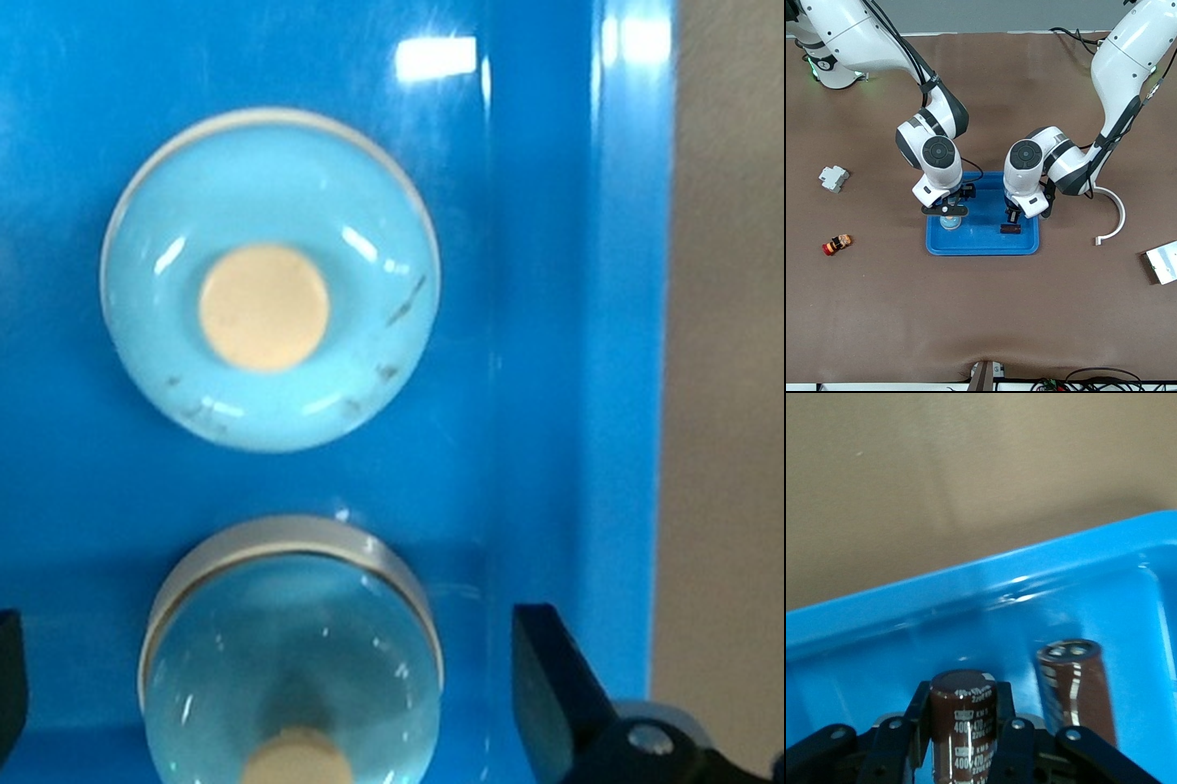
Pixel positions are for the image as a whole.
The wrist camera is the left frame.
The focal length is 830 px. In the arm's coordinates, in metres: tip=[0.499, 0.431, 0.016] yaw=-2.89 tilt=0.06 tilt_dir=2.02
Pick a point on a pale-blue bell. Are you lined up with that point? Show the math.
Pale-blue bell: at (290, 671)
Going straight down, the gripper lands at: (267, 622)
Error right in the image ≈ 0.004 m
Error up in the image ≈ 0.000 m
Image right, in the arm's axes = (cos(yaw), sin(yaw)) = (cos(-2.89), sin(-2.89)) = (-0.969, -0.249)
Image up, in the arm's axes = (-sin(yaw), cos(yaw)) = (0.249, -0.969)
Move = error right × image right + error up × image up = 0.004 × (-0.969, -0.249) + 0.000 × (0.249, -0.969) = (-0.004, -0.001) m
Goal = tip + move = (0.499, 0.431) + (-0.004, -0.001) = (0.495, 0.430) m
Length of the move = √((-0.004)² + (-0.001)²) = 0.004 m
Lined up (within 0.02 m)? 0.004 < 0.02, so yes
